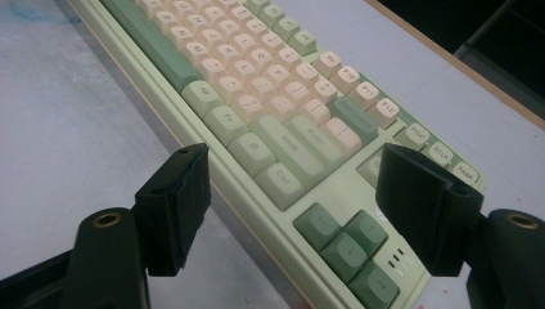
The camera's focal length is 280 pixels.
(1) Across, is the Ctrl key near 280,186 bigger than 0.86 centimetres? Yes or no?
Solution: yes
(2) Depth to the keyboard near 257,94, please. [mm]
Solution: 180 millimetres
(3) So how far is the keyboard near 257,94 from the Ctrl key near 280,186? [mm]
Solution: 67 millimetres
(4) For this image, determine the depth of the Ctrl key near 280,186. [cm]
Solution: 14 centimetres
